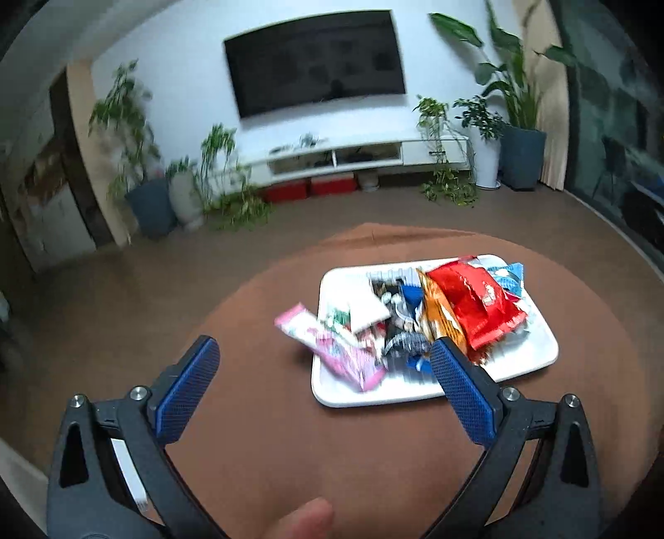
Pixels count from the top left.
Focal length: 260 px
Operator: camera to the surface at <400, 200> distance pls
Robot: Roughly 173.3 cm
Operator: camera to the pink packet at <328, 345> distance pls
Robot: Roughly 25.5 cm
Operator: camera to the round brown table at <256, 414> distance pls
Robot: Roughly 22.7 cm
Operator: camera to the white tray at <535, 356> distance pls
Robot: Roughly 19.9 cm
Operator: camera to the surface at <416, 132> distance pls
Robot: Roughly 163.4 cm
